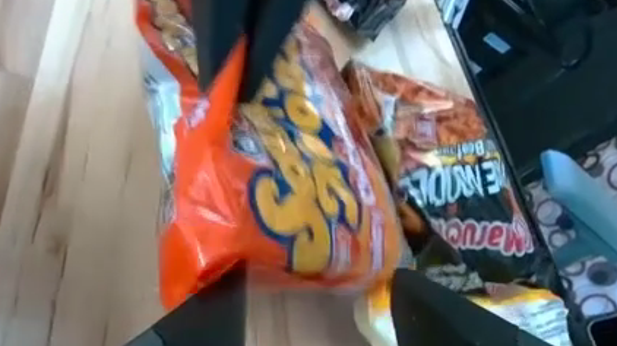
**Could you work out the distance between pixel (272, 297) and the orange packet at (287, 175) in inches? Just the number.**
2.6

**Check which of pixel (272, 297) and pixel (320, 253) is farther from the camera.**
pixel (272, 297)

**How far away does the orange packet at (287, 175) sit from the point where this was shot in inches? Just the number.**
4.8

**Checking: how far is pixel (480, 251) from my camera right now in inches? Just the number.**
9.1

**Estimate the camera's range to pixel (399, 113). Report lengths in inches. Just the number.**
9.1

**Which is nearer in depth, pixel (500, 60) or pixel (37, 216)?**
pixel (37, 216)

